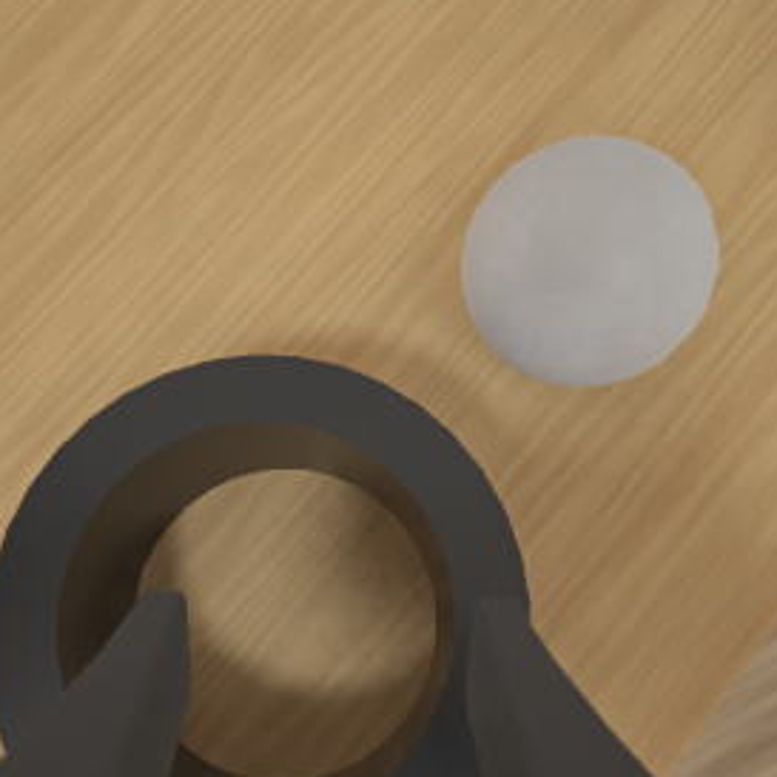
- fingertip approach offset of the ball: 0.07 m
- lateral and vertical gripper move to the ball: right by 0.05 m, up by 0.04 m
- TCP to the roll of tape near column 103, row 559 along tool axis: 0.06 m
- tip-to-point column 354, row 357 offset: right by 0.00 m, up by 0.01 m, forward by 0.12 m
